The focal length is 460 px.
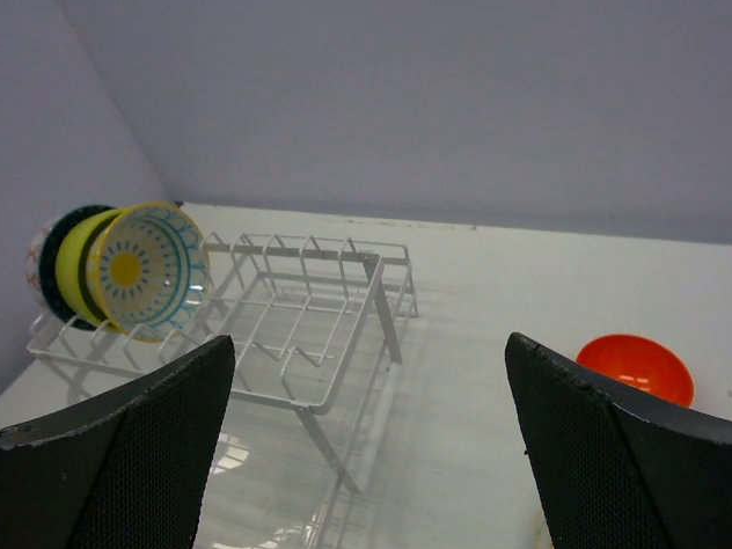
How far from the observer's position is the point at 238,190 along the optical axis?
0.960 m

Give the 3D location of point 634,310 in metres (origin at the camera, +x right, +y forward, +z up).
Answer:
(0.351, 0.585, -0.048)

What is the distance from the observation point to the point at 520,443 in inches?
19.66

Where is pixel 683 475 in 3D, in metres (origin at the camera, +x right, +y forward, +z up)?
(0.047, 0.065, -0.030)

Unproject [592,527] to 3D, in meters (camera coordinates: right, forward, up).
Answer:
(0.047, 0.092, -0.053)

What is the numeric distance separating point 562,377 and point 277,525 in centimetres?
48.2

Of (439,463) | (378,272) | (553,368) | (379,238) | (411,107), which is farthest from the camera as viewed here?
(379,238)

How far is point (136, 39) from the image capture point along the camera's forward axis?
78.2 centimetres

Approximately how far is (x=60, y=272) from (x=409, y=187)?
558 mm

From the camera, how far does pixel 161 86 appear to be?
835 mm

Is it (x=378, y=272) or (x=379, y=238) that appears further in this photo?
(x=379, y=238)

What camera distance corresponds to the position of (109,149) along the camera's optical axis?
0.918 meters

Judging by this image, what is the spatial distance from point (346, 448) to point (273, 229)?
0.479 m

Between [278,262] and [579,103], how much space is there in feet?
1.745

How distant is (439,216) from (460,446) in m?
0.428

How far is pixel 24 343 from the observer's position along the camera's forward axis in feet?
2.635

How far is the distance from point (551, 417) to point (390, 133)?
0.675 m

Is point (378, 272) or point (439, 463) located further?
point (439, 463)

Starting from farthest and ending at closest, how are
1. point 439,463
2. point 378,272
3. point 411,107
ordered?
1. point 411,107
2. point 439,463
3. point 378,272

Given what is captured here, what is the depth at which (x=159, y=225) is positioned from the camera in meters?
0.416

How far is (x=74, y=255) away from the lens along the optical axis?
36.1cm

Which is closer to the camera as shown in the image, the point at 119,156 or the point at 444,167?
the point at 444,167

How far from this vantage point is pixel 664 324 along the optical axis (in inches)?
22.09
